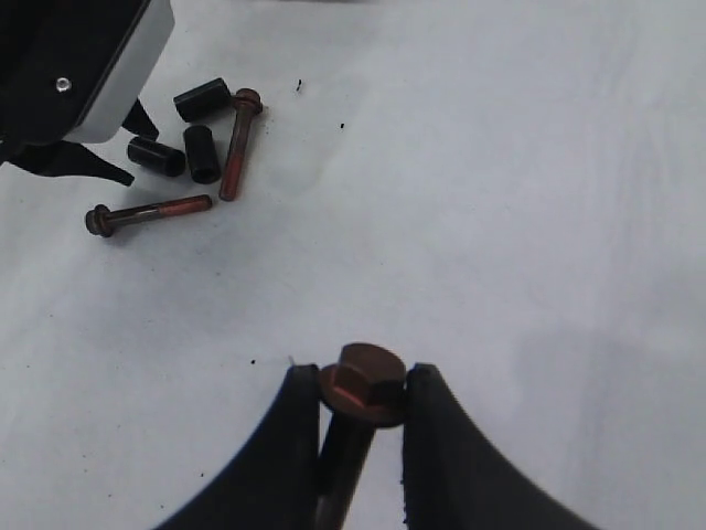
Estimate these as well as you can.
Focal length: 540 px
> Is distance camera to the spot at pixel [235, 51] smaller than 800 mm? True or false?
true
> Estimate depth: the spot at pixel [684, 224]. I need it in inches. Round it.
10 in
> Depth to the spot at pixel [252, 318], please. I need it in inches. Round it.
11 in
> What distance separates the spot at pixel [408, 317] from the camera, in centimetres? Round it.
27 cm
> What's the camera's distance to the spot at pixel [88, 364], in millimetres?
300 mm
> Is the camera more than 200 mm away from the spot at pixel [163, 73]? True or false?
true
